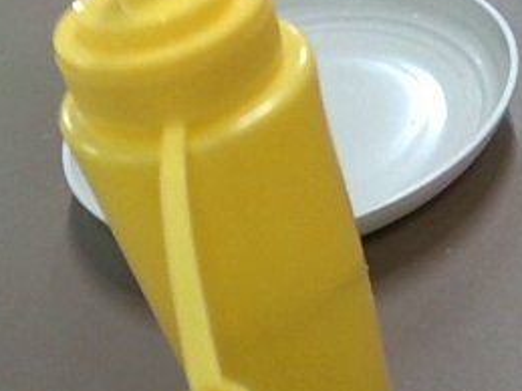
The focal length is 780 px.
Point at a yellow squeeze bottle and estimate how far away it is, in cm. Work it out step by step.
Location: (194, 121)
Endpoints: (95, 192), (328, 133)
Apparent size = sqrt((328 - 95)**2 + (192 - 133)**2) = 240 px
True size ~ 4.4 cm
Distance from the camera = focal length * true size / apparent size = 780 * 4.4 / 240 = 14.3 cm
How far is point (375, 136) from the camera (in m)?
0.33
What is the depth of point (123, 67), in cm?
12.4
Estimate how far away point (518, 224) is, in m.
0.28
